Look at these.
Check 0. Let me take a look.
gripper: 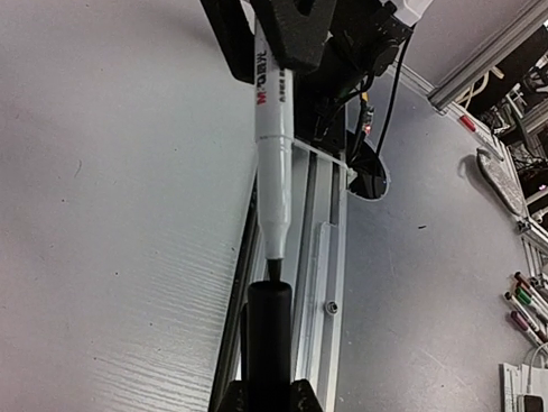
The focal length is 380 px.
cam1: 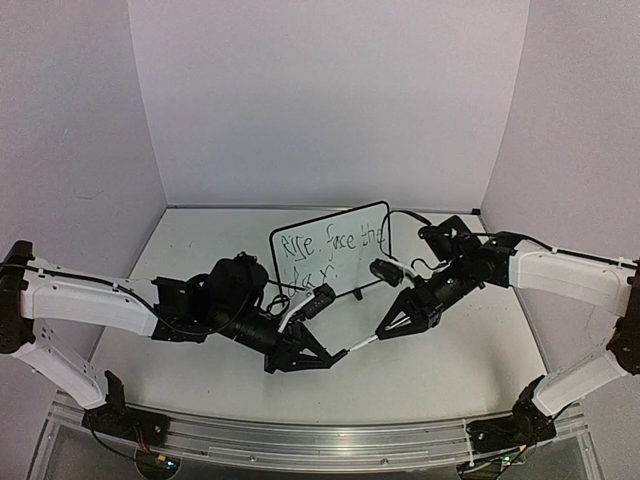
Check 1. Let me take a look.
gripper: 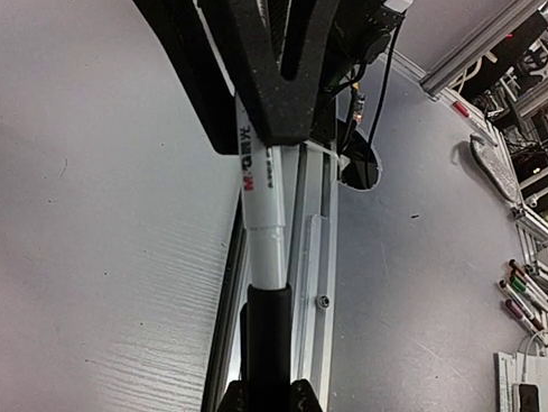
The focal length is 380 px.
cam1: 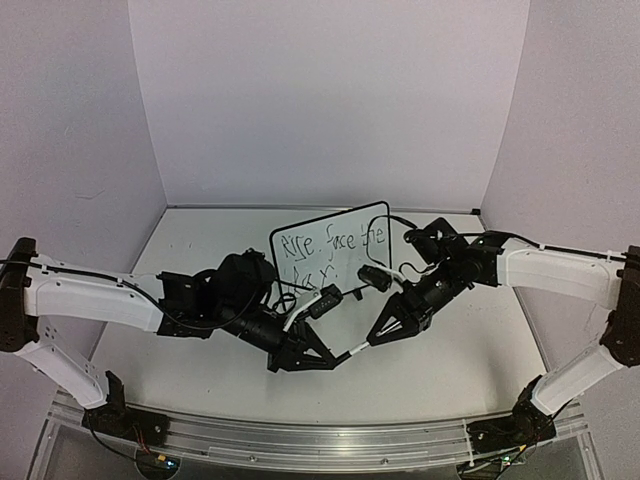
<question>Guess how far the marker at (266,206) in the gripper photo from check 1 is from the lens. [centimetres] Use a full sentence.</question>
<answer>Judging by eye, the marker at (266,206) in the gripper photo from check 1 is 8.8 cm from the camera.</answer>
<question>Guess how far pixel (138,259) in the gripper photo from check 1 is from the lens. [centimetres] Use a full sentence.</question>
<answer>In camera coordinates, pixel (138,259) in the gripper photo from check 1 has a depth of 27.0 cm.</answer>
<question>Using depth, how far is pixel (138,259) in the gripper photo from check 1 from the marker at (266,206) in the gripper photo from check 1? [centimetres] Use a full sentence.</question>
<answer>In the real scene, pixel (138,259) in the gripper photo from check 1 and the marker at (266,206) in the gripper photo from check 1 are separated by 21.1 cm, point to point.</answer>
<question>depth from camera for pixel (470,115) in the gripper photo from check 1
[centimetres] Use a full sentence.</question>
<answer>The depth of pixel (470,115) in the gripper photo from check 1 is 71.1 cm.</answer>
